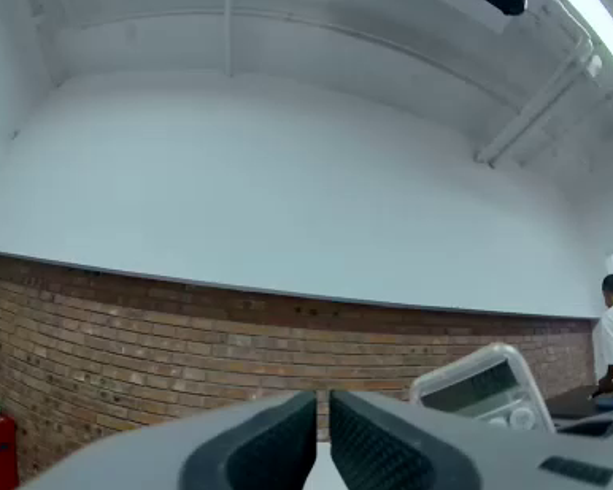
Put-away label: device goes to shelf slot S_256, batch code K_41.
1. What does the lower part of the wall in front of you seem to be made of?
It seems to be made of brick.
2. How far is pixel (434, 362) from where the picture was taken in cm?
Depth: 110 cm.
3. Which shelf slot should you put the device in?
The device should go in shelf slot S_256.
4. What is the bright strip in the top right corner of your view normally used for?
Lighting the room
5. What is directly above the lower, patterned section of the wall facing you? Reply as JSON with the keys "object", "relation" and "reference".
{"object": "large plain white surface", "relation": "above", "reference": "lower section of the wall"}
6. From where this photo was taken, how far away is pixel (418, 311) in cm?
Maybe 121 cm.
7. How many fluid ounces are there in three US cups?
There are 24 US fluid ounces in three US cups.
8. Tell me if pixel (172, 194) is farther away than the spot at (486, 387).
yes
